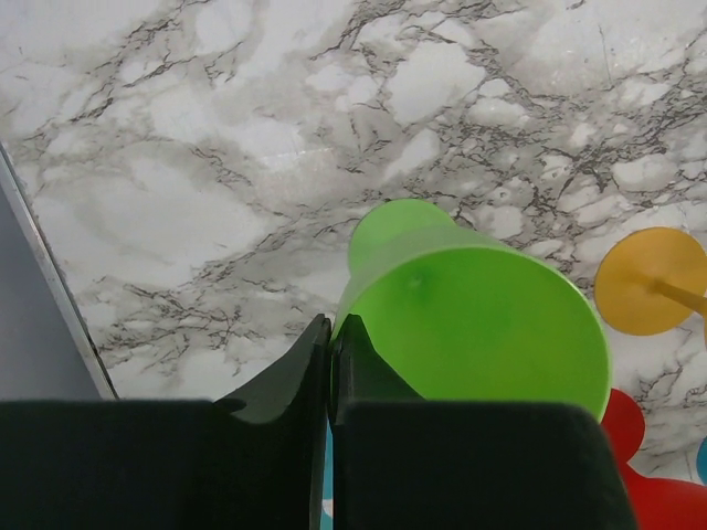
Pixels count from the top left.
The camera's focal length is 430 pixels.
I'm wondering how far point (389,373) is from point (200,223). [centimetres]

22.1 centimetres.

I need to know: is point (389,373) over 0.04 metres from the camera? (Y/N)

Y.

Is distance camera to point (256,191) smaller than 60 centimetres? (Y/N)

Y.

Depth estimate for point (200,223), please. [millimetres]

278 millimetres.

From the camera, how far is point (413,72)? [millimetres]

254 millimetres.

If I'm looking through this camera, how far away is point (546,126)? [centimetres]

26.1 centimetres.

